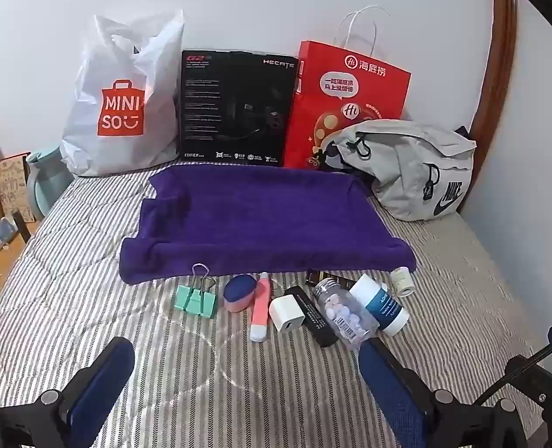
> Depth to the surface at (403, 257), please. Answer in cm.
About 35 cm
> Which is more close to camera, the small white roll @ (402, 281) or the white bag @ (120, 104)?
The small white roll
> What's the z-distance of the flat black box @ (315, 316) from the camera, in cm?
About 27 cm
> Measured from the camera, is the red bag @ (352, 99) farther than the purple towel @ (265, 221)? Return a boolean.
True
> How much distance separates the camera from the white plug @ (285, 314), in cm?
About 25 cm
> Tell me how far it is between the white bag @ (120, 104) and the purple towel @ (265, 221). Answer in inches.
About 12 in
